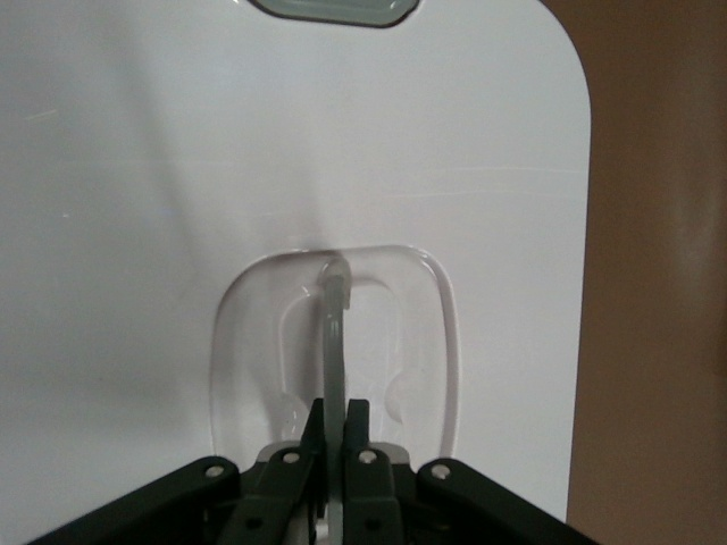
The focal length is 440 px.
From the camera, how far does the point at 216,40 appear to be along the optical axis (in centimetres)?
17.6

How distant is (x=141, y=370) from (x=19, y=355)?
0.043 meters

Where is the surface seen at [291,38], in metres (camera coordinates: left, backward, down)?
(0.033, -0.193, -0.105)

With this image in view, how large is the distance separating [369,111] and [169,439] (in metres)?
0.187

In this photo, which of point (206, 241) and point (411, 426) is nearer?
point (206, 241)

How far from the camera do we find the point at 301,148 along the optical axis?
0.204 m

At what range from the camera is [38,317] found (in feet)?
0.533

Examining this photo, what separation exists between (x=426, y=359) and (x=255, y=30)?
0.183 meters

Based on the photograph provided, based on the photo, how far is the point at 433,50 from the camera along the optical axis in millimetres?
218

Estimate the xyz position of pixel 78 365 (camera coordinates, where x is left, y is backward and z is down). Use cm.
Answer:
(11.5, -17.4, 3.5)

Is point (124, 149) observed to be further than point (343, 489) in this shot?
Yes

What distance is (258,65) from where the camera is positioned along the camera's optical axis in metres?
0.203

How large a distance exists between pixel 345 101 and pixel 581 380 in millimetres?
346

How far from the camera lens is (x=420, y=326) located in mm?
245

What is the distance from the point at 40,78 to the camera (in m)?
0.150

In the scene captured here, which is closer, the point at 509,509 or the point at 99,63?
the point at 509,509

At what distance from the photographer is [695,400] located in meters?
0.494

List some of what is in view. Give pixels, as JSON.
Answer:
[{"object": "upright clear handle", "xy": [335, 329]}]
